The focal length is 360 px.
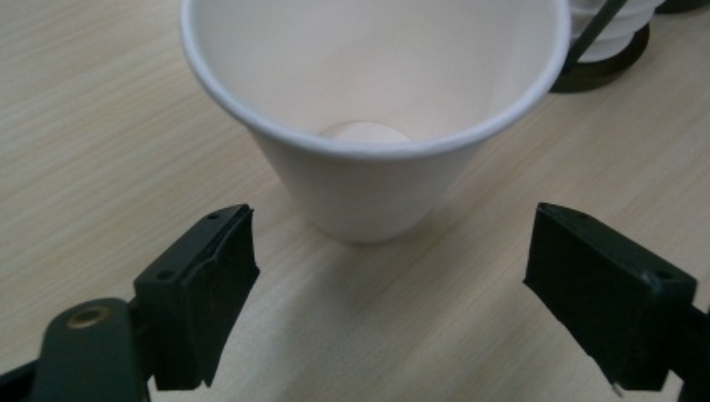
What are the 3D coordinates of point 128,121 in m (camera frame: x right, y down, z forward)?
(-0.111, -0.039, 0.176)

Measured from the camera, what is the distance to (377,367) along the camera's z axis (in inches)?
5.36

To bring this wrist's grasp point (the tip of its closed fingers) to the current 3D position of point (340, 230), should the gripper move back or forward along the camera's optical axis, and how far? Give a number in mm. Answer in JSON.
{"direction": "forward", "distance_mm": 23}

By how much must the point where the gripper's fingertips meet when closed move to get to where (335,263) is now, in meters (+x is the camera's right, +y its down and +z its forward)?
(-0.018, 0.019, 0.038)

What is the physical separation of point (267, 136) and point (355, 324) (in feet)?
0.311

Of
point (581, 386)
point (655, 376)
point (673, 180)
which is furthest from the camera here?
point (673, 180)

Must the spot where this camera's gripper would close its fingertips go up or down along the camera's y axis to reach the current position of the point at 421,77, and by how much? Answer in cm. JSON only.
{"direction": "up", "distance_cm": 5.5}

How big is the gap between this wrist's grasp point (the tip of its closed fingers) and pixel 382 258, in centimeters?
4.3

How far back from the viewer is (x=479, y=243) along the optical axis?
158 mm

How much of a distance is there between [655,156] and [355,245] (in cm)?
15.6

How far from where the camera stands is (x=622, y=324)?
6.7 cm

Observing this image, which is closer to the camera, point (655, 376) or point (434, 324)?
point (655, 376)

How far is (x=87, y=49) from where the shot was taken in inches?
7.57

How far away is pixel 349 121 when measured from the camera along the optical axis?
169 mm

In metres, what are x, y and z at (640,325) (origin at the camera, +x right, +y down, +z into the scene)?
(0.050, 0.022, 0.064)

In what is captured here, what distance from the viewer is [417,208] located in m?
0.117

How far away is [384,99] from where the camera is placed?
15.8 centimetres

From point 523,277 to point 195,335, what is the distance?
13.2cm

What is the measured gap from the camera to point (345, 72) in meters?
0.148

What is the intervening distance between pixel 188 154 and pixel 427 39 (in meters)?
0.118

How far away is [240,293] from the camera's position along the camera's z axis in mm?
88

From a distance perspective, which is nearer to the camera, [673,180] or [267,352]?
[267,352]

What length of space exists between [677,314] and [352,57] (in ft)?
0.410

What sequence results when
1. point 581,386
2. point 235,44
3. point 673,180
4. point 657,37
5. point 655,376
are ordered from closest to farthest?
point 655,376
point 235,44
point 581,386
point 673,180
point 657,37

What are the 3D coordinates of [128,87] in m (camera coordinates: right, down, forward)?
(-0.116, -0.058, 0.184)

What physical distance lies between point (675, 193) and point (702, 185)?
15 mm

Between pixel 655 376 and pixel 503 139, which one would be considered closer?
pixel 655 376
